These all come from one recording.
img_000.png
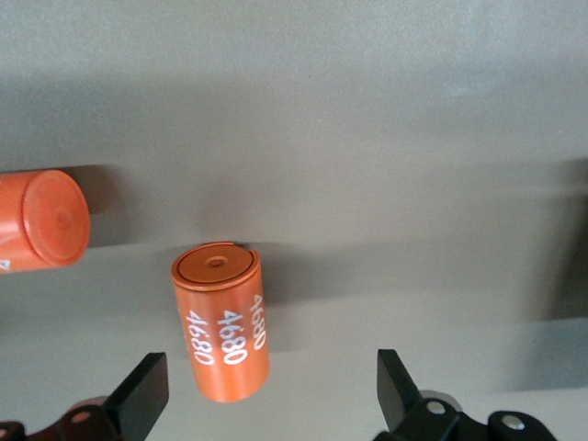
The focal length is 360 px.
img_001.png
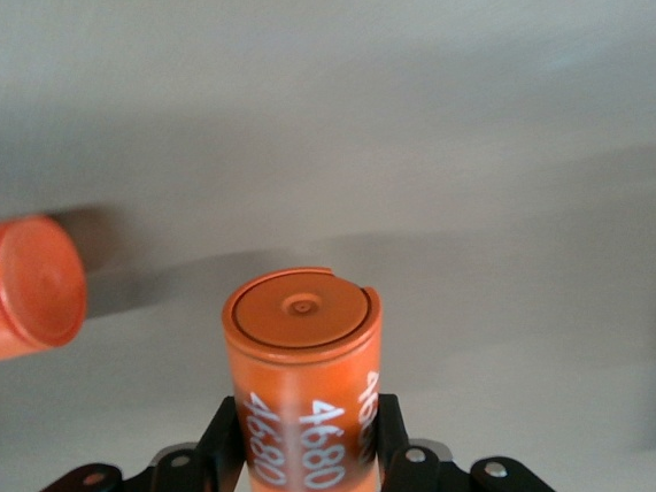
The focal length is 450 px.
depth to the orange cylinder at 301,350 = 0.113m.
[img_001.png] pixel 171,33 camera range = 0.149m.
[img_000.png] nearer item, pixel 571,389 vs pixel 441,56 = Pixel 441,56.
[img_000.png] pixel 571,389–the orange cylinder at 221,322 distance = 0.289m.
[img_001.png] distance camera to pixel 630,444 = 0.255m.
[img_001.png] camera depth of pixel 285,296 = 0.135m.
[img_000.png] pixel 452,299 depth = 0.234m.
